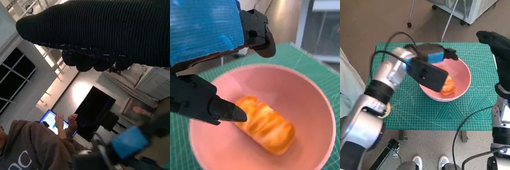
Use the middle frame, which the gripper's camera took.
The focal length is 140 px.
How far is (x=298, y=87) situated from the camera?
24.7 cm

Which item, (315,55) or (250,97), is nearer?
(250,97)

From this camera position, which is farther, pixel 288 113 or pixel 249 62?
pixel 249 62

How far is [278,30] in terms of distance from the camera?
1785mm

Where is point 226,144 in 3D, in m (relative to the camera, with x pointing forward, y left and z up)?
(0.210, 0.043, -0.093)

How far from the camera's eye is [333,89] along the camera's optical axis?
1.109ft

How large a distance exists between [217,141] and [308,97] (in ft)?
0.528

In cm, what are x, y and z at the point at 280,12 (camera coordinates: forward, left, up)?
(211.1, -38.5, 108.6)

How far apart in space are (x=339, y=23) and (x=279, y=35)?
0.740 m

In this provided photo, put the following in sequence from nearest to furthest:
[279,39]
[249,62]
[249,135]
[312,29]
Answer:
[249,135] < [249,62] < [312,29] < [279,39]

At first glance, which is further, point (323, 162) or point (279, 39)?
point (279, 39)

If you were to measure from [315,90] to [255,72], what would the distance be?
0.109 metres

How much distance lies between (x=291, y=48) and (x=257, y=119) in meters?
0.318

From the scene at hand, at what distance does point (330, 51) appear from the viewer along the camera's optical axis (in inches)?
49.01

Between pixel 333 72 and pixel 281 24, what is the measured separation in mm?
1694

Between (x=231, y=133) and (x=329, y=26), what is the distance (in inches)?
46.02

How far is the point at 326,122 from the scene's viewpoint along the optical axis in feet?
0.630

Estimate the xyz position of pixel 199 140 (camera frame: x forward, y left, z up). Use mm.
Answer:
(177, 73, -72)

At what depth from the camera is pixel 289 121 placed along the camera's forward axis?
221 mm

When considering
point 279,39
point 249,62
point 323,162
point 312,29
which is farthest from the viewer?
point 279,39

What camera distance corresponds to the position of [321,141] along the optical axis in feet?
0.600

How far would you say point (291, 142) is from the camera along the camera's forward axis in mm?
216

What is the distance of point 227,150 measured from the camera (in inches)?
7.97
